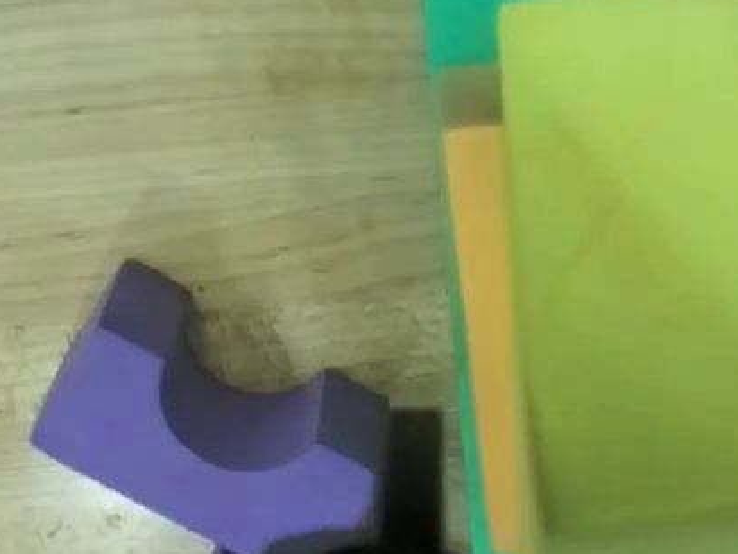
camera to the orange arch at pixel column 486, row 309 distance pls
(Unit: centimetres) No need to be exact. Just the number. 20
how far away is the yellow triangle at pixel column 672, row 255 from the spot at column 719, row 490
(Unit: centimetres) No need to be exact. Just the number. 3
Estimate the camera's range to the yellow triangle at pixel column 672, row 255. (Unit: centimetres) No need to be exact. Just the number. 18
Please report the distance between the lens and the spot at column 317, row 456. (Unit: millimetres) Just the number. 302
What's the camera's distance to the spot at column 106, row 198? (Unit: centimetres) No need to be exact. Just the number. 32
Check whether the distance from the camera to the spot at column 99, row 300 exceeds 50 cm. no
